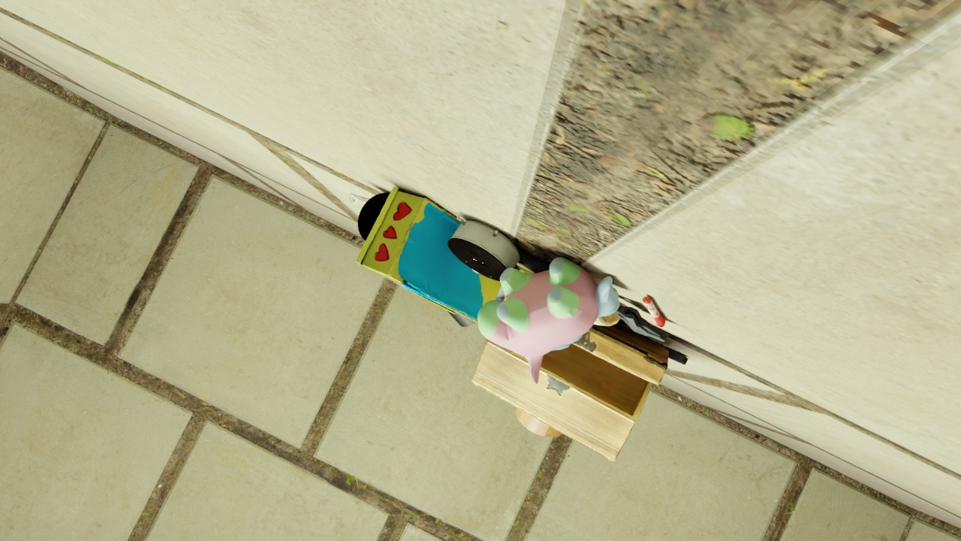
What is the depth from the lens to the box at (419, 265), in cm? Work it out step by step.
Edge pixels: (360, 211), (496, 292)
Real span across the view ≈ 22.7 cm
Span in pixels = √((496 − 360)² + (292 − 211)²) = 158 px
Focal length ≈ 690 px
Depth = focal length × real span ÷ span in pixels = 690 × 22.7 ÷ 158 = 99.1 cm
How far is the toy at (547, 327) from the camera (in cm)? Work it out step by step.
Edge pixels: (498, 346), (584, 269)
Real span across the view ≈ 14.8 cm
Span in pixels = √((584 − 498)² + (346 − 269)²) = 115 px
Depth = focal length × real span ÷ span in pixels = 690 × 14.8 ÷ 115 = 88.8 cm
